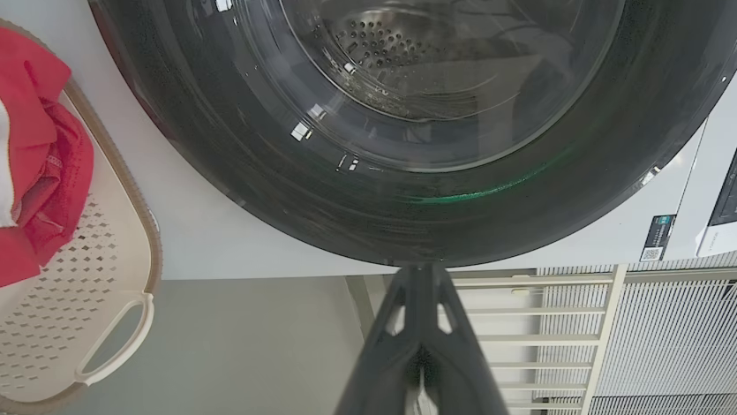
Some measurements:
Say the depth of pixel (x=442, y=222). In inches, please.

Around 17.0 in

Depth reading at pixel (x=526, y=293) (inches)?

Around 67.3 in

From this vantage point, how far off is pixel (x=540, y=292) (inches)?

Around 66.7 in

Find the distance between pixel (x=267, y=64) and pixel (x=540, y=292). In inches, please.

Around 62.7 in

